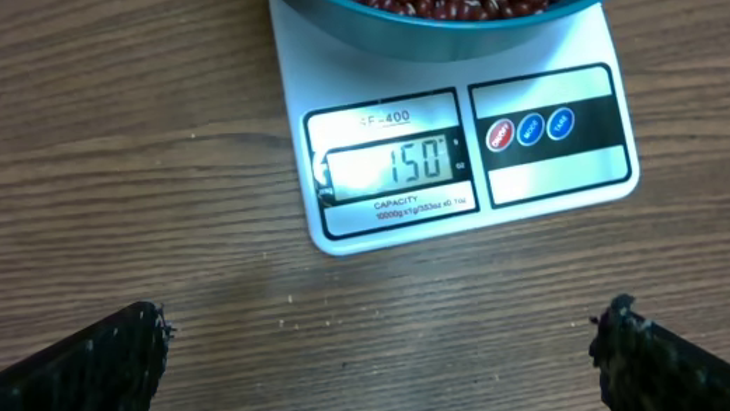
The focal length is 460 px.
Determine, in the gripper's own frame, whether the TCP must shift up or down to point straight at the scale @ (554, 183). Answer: It's down in the gripper's frame.
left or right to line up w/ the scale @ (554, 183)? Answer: Pretty sure it's right.
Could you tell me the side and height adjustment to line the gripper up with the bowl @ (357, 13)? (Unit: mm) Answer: You'd go 7 millimetres left and 57 millimetres up.
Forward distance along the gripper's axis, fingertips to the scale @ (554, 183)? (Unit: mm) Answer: Approximately 110 millimetres.
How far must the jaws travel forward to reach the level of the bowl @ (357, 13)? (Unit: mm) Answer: Close to 53 millimetres.
